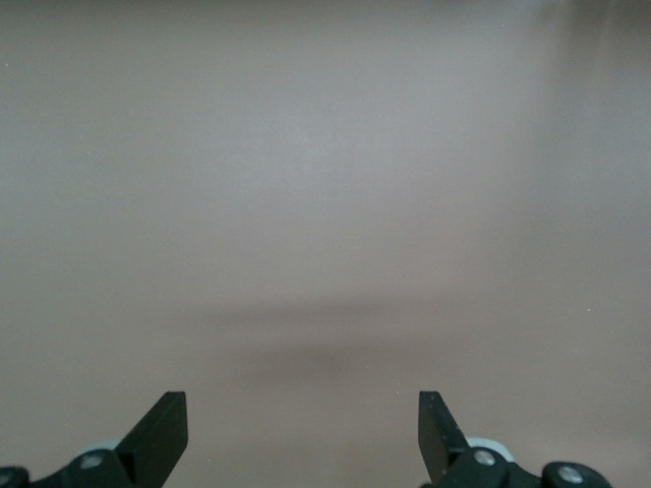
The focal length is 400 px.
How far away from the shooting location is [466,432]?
26.54 inches

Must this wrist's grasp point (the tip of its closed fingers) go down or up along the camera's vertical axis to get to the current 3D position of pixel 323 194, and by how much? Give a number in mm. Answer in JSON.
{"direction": "up", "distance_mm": 144}

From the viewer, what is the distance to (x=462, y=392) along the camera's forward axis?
0.659 meters

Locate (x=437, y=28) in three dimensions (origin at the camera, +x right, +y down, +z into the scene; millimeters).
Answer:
(160, -322, 574)

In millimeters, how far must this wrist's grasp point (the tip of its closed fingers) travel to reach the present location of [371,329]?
486

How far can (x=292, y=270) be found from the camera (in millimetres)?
624

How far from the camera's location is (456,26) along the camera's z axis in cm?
57.4

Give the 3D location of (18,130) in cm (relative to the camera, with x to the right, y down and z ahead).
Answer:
(-46.2, -17.6, 58.3)

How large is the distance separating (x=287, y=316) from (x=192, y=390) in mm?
200

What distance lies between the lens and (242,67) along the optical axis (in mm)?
583

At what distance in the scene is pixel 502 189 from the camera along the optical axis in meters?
0.622

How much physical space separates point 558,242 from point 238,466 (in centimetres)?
64.6

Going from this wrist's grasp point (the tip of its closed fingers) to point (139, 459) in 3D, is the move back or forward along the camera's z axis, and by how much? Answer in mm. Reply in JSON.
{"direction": "back", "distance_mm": 48}

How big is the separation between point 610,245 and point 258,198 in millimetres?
570

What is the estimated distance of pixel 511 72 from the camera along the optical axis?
1.960 ft

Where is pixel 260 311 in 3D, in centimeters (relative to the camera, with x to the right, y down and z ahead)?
(-10.8, 10.1, 62.8)

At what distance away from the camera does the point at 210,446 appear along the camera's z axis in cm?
65.8

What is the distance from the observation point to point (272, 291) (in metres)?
0.625

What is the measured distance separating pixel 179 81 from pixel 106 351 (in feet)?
1.431

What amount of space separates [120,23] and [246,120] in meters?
0.225

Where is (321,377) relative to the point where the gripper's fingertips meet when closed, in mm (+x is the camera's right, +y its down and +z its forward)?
(-1, 151, 484)

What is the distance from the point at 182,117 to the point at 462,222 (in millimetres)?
460
